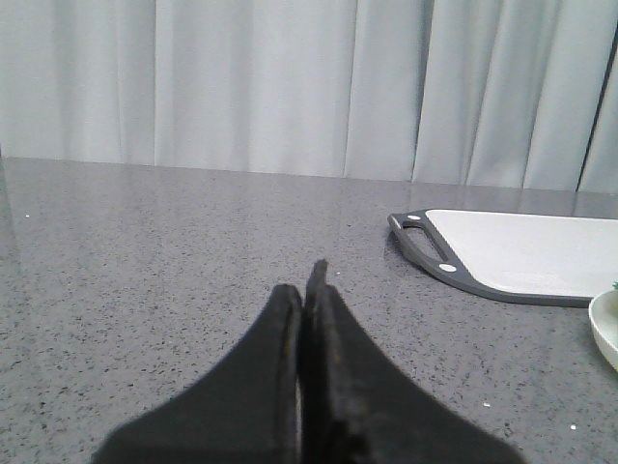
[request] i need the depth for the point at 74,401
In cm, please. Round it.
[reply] 25
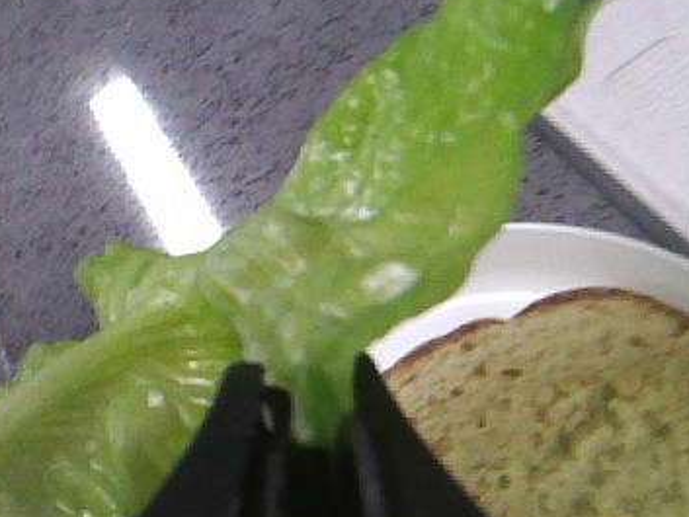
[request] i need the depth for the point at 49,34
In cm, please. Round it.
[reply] 45
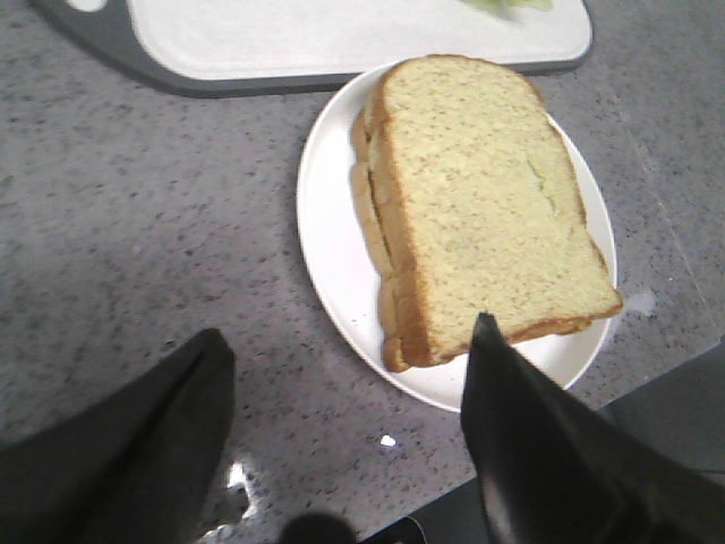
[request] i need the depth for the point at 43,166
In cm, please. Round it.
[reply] 22
